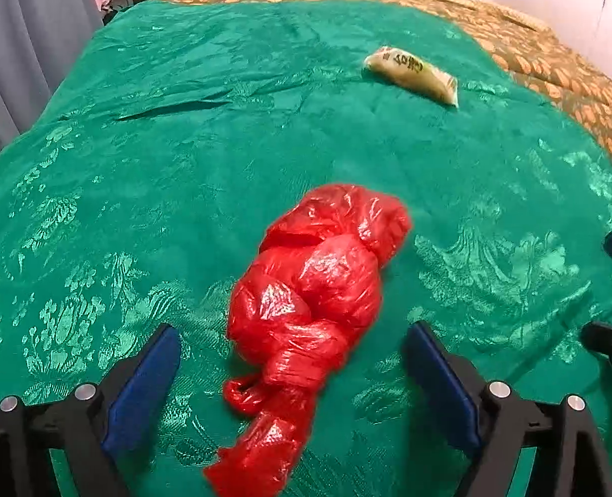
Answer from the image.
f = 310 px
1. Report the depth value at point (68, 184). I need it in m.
0.162 m.
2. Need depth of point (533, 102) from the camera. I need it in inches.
11.0 in.
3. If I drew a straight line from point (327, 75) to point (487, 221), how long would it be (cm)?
19.3 cm.
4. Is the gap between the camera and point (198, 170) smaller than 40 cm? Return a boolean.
True
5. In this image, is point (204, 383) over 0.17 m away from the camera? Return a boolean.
False
